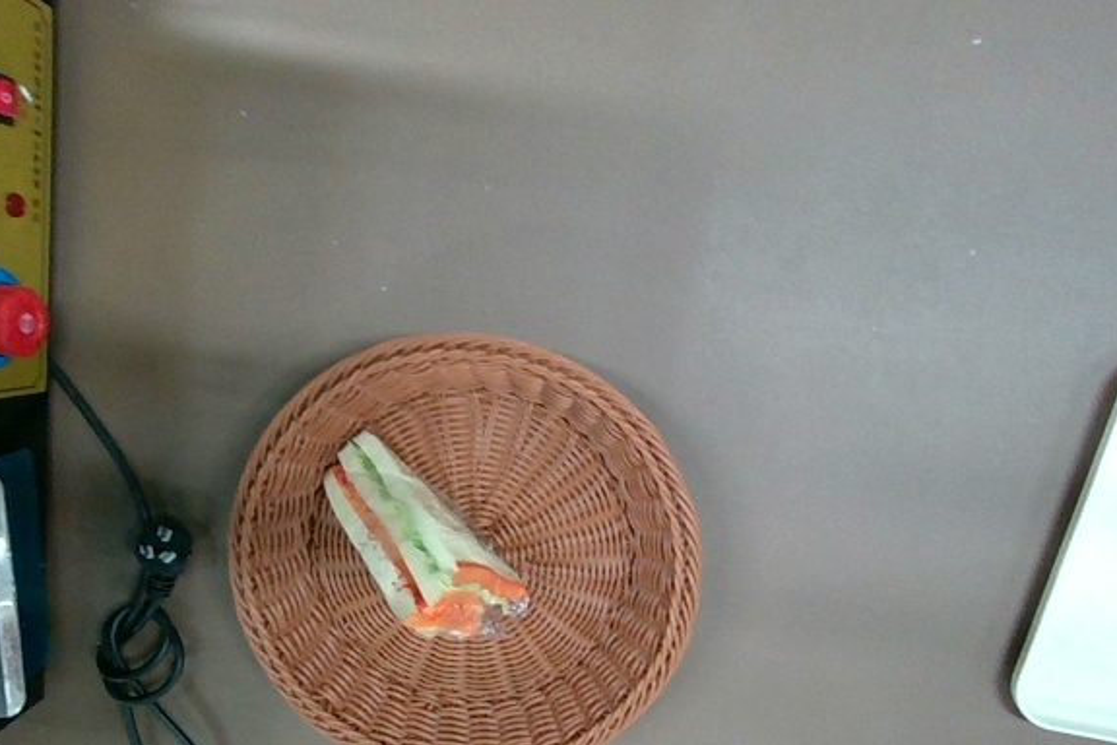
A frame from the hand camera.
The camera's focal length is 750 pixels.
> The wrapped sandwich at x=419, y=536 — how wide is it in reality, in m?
0.061 metres wide.
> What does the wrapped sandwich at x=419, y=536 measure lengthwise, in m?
About 0.147 metres.
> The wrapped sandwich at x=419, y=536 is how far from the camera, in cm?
That's 43.3 centimetres.
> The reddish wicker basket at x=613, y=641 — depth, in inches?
About 19.6 inches.
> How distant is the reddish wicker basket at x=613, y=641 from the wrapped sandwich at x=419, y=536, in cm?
Roughly 15.5 centimetres in a straight line.
